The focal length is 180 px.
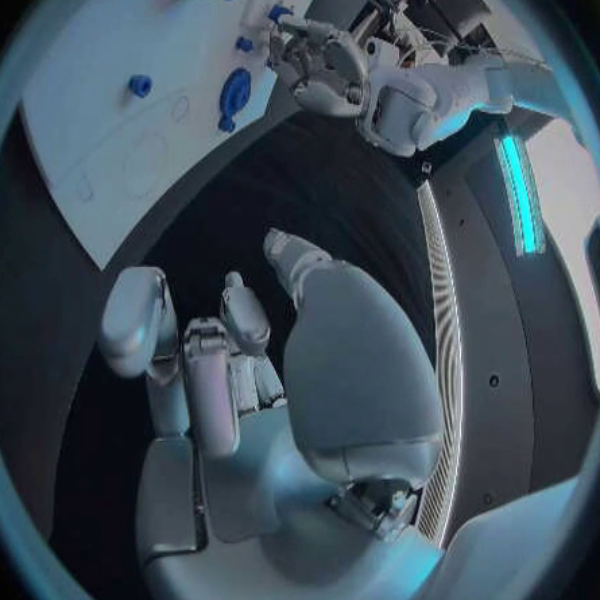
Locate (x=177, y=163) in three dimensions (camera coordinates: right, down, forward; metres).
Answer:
(-0.156, -0.142, 0.177)

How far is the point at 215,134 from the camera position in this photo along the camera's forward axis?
21.4cm

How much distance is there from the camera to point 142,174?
128 millimetres

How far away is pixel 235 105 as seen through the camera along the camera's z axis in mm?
189

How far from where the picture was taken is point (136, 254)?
0.639 ft

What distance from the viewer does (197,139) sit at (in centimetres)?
18.4

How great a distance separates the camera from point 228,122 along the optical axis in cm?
20.6

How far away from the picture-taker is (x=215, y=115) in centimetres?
18.4

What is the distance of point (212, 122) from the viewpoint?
0.189 m

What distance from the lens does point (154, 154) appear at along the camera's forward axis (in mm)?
130

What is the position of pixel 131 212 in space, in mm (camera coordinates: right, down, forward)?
(-187, -80, 140)
